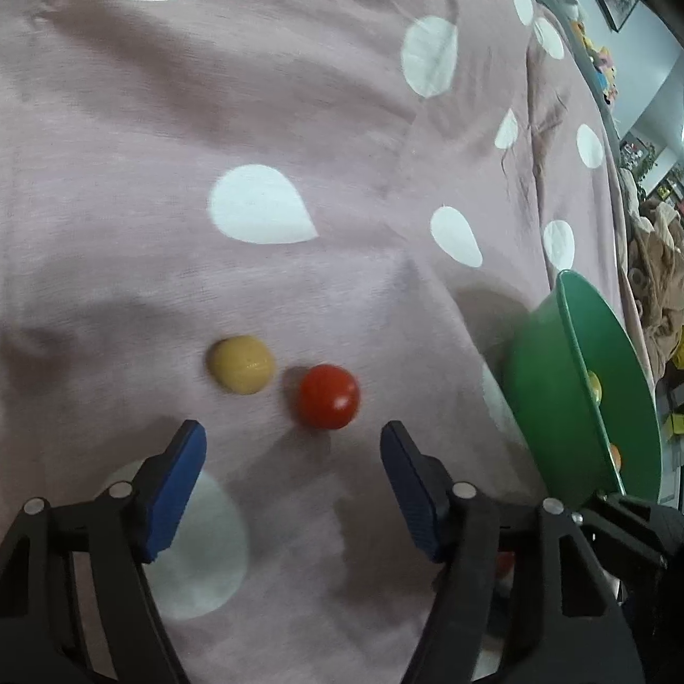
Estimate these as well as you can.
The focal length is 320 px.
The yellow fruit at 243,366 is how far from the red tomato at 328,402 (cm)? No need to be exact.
4
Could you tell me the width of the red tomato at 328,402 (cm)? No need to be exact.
3
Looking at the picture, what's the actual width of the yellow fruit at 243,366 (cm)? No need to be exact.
3
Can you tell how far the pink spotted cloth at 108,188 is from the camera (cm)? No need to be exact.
12
